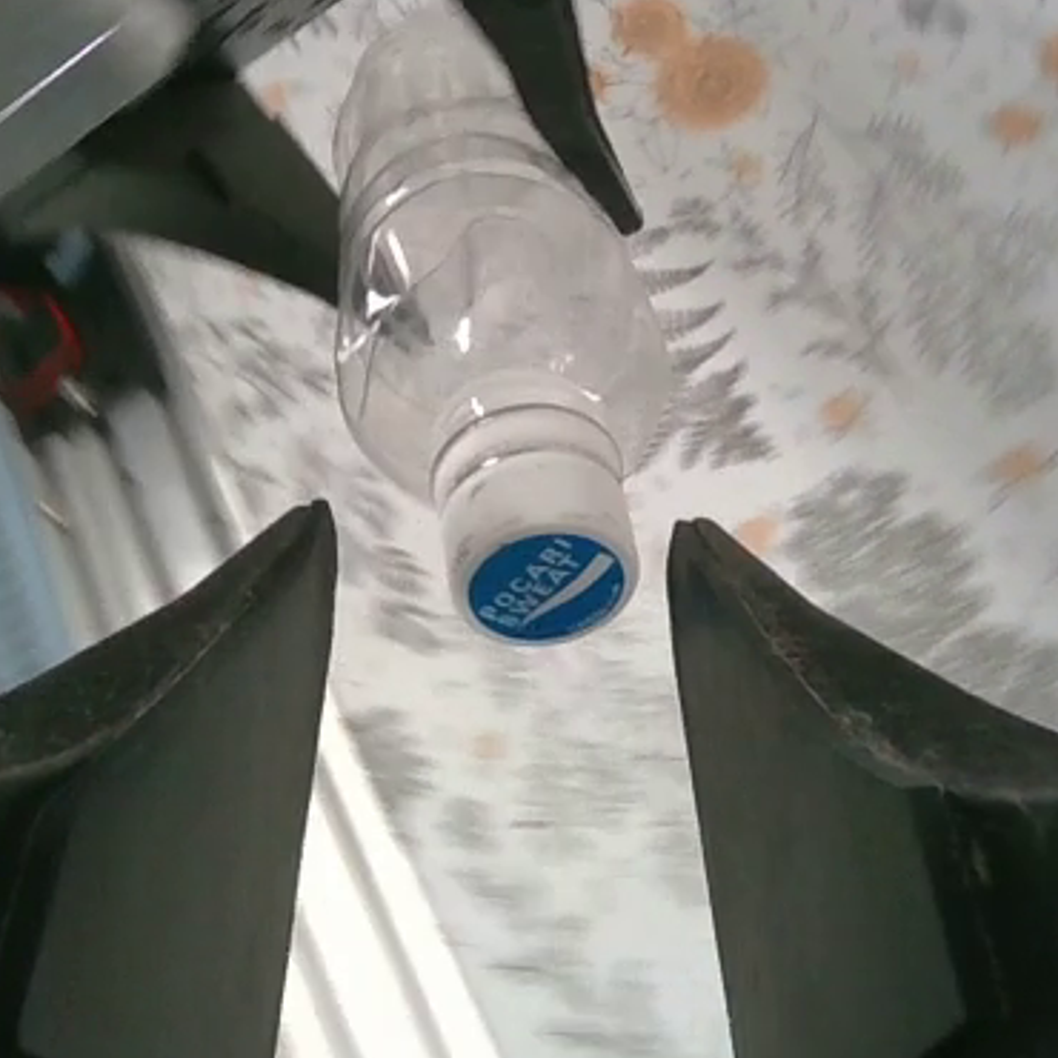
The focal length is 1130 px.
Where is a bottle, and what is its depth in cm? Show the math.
Pixel: (467, 313)
Endpoints: (337, 386), (635, 267)
Apparent size = √((635 − 337)² + (386 − 267)²) = 321 px
Real size ≈ 6.1 cm
Depth = focal length × real size ÷ apparent size = 1130 × 6.1 ÷ 321 = 21.5 cm
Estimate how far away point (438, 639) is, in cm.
42.2
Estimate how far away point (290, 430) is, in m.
0.467
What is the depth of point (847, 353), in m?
0.419
